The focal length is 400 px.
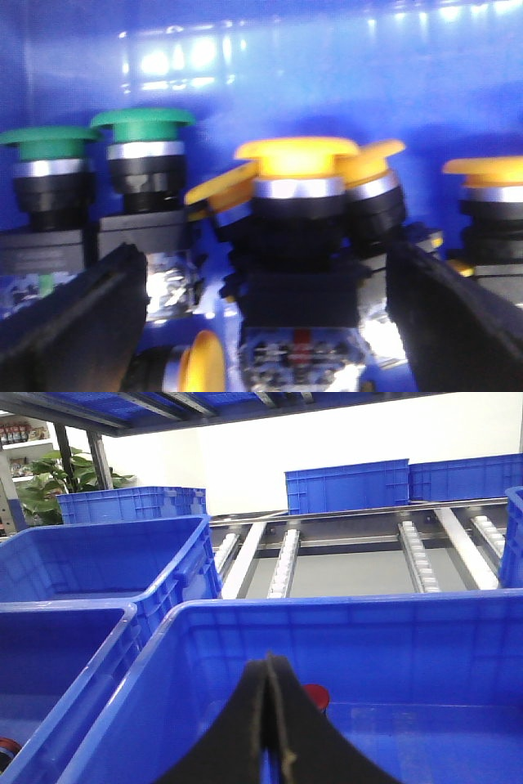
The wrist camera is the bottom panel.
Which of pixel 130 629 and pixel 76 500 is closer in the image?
pixel 130 629

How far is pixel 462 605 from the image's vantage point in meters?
0.421

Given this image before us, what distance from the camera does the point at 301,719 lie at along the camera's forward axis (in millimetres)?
81

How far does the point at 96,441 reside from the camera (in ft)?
6.680

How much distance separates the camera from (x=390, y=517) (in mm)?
1032

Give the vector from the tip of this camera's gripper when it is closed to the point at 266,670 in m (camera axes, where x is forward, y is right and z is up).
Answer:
(-0.013, 0.000, 0.008)

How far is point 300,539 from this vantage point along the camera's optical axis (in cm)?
109.6

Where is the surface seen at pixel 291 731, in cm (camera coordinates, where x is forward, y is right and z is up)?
(7.7, 0.5, -2.9)

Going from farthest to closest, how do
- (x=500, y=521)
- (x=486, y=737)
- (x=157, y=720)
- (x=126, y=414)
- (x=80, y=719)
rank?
(x=126, y=414) > (x=500, y=521) > (x=486, y=737) > (x=157, y=720) > (x=80, y=719)

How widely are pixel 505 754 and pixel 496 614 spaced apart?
149 mm

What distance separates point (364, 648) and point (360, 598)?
0.067 meters

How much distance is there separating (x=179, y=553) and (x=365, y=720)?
1.181 feet

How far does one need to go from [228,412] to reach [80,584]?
1.272 meters

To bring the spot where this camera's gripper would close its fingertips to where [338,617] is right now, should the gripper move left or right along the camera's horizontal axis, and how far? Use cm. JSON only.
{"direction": "right", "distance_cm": 8.3}

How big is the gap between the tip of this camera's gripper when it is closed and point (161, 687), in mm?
338

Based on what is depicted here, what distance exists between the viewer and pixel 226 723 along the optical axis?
81 mm

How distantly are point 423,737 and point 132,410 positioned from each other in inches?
70.31

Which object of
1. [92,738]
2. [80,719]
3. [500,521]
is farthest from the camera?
[500,521]

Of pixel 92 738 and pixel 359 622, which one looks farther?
pixel 359 622

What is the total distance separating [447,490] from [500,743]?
51.71 inches

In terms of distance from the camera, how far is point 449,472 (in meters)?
1.535

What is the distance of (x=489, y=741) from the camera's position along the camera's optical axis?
17.40 inches

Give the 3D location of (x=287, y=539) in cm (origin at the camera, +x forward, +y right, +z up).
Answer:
(103.6, 6.1, 10.4)

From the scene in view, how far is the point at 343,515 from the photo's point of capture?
1057 mm

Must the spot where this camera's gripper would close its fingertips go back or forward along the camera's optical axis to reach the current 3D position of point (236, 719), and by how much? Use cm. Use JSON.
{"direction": "back", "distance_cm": 3.5}

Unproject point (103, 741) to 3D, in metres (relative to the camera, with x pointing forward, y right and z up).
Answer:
(0.326, -0.130, -0.131)

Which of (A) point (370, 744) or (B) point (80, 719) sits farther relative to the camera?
(A) point (370, 744)
